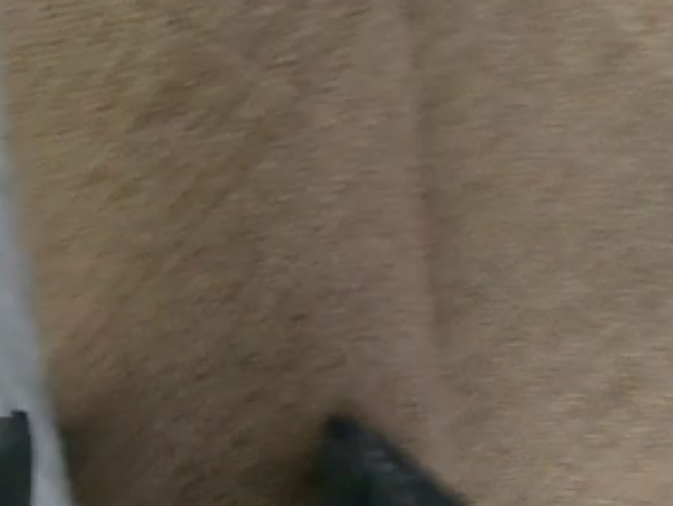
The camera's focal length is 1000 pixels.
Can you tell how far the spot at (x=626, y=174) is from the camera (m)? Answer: It's 0.168 meters away.
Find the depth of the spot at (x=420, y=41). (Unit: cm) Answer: Approximately 15.6 centimeters.
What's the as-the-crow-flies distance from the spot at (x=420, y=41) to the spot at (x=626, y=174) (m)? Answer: About 0.041 meters, straight-line.
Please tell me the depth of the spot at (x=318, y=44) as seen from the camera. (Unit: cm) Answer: Roughly 14.7 centimeters.
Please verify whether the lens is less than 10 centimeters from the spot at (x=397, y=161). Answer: nope
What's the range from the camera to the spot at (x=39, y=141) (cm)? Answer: About 14.2 centimeters.
